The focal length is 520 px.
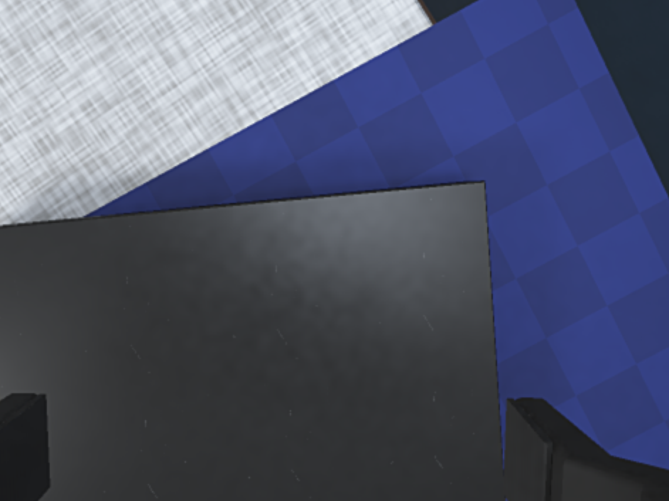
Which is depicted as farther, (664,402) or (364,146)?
(664,402)

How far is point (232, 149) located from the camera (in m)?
0.243

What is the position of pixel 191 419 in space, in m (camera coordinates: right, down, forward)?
(-0.065, 0.076, 0.234)

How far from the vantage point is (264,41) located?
0.779ft

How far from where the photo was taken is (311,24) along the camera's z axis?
0.781 feet

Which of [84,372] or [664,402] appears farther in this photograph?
[664,402]

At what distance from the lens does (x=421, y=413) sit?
0.242 meters

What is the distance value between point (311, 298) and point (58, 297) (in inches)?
4.39

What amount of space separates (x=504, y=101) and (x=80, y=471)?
262mm

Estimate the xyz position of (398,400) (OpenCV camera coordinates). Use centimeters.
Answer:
(2.9, 6.8, 24.0)

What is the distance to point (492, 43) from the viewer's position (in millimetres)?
245

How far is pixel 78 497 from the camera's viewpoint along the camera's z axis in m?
0.235

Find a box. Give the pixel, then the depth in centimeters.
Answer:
[259, 381], 23.4 centimeters

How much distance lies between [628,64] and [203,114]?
0.628 metres

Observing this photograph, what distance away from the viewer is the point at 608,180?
258 mm

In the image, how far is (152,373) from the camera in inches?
9.06

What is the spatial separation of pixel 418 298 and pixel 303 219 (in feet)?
0.205
